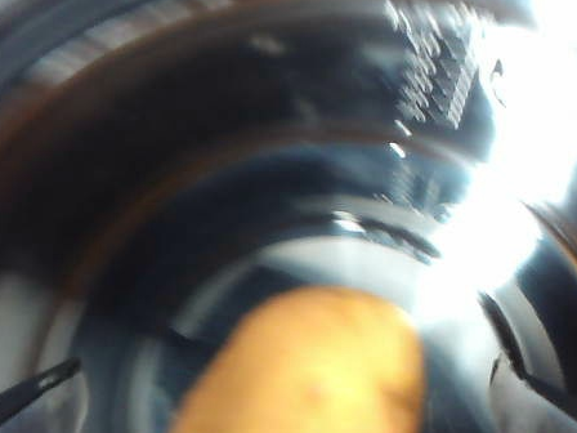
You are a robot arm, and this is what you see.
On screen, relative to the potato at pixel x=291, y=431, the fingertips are higher.
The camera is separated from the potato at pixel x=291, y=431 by 13 cm.
